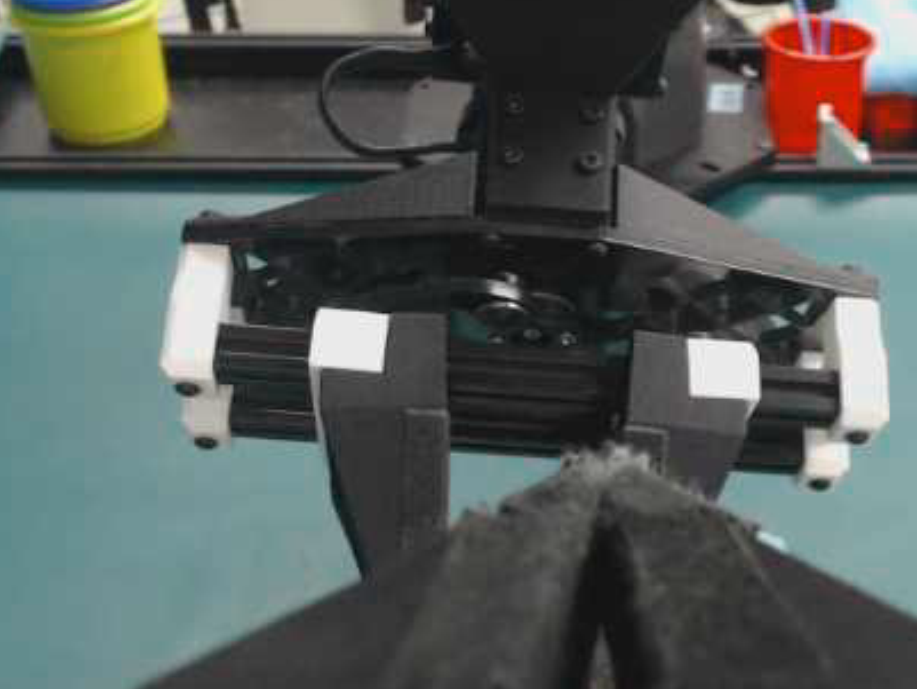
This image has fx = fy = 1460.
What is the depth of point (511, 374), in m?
0.259
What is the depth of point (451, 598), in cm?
8.0
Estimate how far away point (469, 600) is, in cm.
8.0
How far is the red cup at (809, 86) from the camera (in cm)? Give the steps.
True size ≈ 5.3 cm
Endpoints: (764, 86), (863, 86)
Apparent size = 863 − 764 = 99 px
Distance from the camera = focal length × true size / apparent size = 1460 × 5.3 / 99 = 78.2 cm
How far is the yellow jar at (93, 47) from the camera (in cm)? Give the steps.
True size ≈ 6.8 cm
Endpoints: (26, 56), (158, 40)
Apparent size = √((158 − 26)² + (56 − 40)²) = 133 px
Distance from the camera = focal length × true size / apparent size = 1460 × 6.8 / 133 = 74.6 cm
